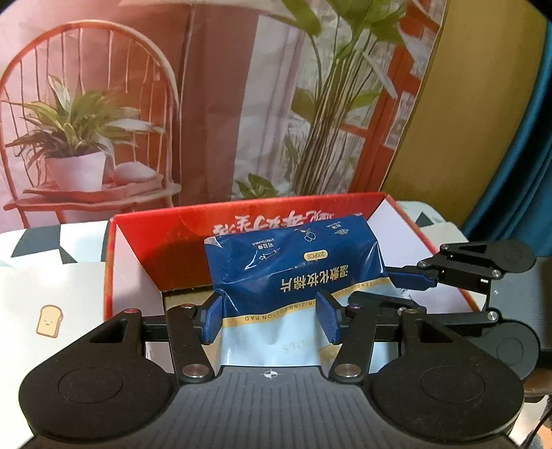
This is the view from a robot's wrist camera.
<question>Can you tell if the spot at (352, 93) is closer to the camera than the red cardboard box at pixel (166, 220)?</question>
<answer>No.</answer>
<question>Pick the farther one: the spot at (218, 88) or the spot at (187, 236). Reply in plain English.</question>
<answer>The spot at (218, 88), I'd say.</answer>
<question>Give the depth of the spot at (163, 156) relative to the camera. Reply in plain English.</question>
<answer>The spot at (163, 156) sits about 42.8 centimetres away.</answer>
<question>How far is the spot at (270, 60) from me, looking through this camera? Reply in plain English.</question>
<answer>That's 35.7 centimetres.</answer>
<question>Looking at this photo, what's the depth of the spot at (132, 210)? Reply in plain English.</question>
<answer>47.8 centimetres.</answer>
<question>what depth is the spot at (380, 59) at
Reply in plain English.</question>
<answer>Around 38.3 centimetres.</answer>
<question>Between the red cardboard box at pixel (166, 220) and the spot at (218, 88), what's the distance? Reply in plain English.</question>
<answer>approx 27.8 centimetres</answer>
